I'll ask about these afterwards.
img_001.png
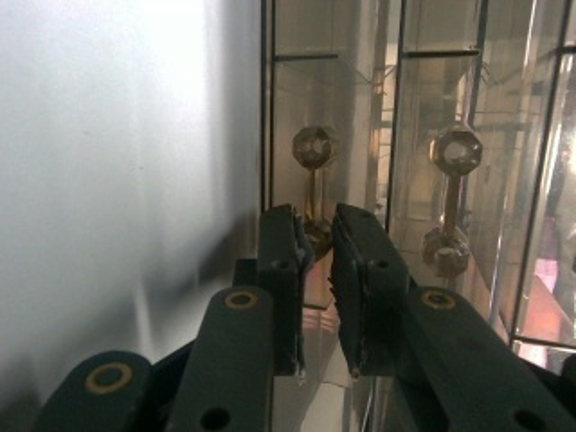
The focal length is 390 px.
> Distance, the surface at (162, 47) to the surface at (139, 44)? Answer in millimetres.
6 mm
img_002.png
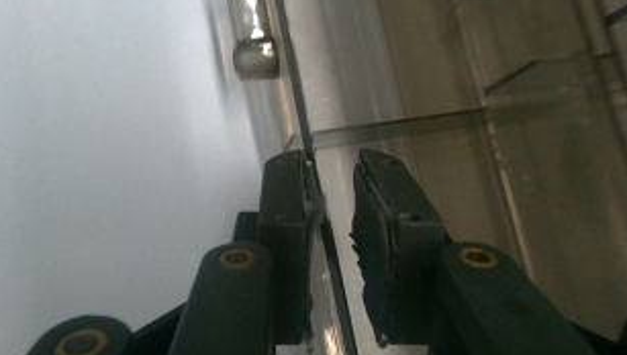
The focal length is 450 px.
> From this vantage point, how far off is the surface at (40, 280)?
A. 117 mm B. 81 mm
A
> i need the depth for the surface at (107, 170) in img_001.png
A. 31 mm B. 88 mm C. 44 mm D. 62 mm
D
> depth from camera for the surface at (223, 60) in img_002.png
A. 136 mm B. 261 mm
A
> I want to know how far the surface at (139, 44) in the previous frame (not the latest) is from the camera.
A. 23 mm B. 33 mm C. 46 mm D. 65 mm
D
